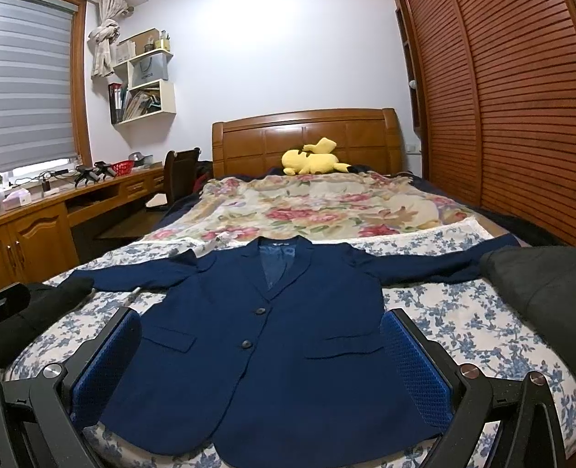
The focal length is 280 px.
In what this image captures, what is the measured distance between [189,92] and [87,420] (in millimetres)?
2457

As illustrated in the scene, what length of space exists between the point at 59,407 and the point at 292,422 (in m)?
0.288

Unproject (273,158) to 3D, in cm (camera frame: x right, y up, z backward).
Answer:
(-10.0, 55.3, -203.6)

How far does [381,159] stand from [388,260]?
1536 mm

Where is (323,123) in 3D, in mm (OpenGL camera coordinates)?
(272, 810, -1978)

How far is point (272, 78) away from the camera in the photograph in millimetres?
1981

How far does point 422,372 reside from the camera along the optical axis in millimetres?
78

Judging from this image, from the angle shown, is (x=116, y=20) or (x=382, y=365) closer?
(x=382, y=365)

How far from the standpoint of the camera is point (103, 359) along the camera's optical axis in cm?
7.1

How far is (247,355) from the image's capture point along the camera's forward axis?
0.391m

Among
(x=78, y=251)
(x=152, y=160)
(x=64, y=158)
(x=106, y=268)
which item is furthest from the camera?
(x=152, y=160)

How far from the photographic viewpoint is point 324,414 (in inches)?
10.88

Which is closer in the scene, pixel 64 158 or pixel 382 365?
pixel 382 365

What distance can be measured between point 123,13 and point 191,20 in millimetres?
747

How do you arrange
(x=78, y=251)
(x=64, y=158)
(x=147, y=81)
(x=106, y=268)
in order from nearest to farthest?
(x=106, y=268) → (x=78, y=251) → (x=64, y=158) → (x=147, y=81)

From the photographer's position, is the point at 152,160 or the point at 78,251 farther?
the point at 152,160

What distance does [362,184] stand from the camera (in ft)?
5.423

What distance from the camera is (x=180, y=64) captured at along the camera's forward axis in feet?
6.458

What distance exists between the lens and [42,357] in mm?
333

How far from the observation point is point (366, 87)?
1931 mm

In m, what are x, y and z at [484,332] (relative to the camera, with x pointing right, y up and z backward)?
(0.331, -0.162, -0.369)

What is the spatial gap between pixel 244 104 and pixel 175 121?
0.615 meters

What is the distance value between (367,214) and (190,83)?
6.108 feet
